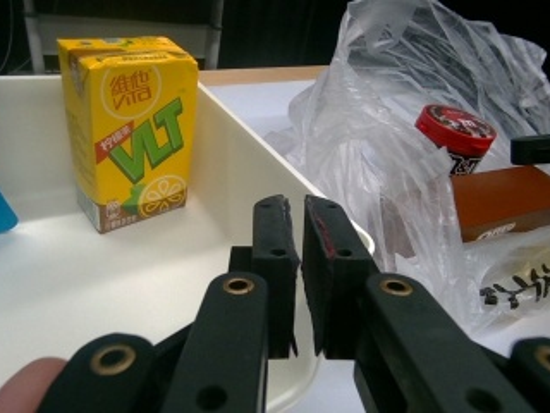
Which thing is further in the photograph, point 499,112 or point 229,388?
point 499,112

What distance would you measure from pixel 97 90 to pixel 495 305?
247mm

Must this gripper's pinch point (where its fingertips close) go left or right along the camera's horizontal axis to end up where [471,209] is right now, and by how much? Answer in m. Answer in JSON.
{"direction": "right", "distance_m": 0.126}

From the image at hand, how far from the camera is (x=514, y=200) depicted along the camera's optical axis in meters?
0.279

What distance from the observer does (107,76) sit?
176mm

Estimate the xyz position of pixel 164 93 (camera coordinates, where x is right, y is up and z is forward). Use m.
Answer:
(-0.062, 0.063, 0.204)

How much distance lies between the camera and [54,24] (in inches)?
53.20

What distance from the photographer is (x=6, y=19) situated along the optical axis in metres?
1.393

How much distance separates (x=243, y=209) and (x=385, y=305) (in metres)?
0.167

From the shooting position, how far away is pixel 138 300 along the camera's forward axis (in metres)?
0.200

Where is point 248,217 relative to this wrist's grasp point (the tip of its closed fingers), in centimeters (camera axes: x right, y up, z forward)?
(-2.1, 0.0, 11.3)

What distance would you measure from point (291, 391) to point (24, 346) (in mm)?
124

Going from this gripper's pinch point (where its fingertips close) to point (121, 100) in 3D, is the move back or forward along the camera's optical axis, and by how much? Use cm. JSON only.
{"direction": "forward", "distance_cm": 7.6}

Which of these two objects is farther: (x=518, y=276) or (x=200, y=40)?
(x=200, y=40)

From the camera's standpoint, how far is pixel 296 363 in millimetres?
165

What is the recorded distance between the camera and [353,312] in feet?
0.259

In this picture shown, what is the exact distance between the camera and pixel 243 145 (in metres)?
0.218

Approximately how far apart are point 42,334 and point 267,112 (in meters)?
0.334

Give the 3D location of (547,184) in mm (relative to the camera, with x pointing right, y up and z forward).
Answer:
(222, 18, 313)

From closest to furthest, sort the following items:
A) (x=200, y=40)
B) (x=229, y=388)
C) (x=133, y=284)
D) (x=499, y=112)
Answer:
1. (x=229, y=388)
2. (x=133, y=284)
3. (x=499, y=112)
4. (x=200, y=40)

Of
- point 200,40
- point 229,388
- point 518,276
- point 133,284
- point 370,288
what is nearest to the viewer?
point 229,388

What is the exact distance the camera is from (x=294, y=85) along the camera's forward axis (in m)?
0.537

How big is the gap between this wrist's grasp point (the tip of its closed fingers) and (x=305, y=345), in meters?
0.075

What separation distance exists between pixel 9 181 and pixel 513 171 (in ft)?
1.243

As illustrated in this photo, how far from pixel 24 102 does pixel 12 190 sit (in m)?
0.059

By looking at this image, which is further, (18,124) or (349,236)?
(18,124)

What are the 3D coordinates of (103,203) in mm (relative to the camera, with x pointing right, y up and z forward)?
(-102, 2, 218)
